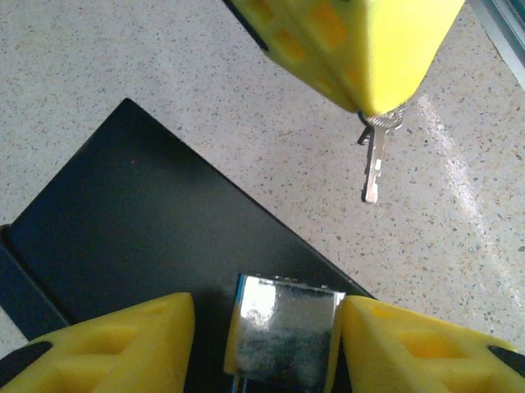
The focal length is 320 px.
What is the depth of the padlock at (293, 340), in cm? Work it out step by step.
Actual span ≈ 2.7 cm
Edge pixels: (230, 329), (330, 347)
Span in pixels = √((330 − 230)² + (347 − 329)²) = 102 px
Depth = focal length × actual span ÷ span in pixels = 320 × 2.7 ÷ 102 = 8.5 cm
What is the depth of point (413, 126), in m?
0.274
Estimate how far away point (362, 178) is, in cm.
27.3
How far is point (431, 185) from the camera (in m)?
0.263
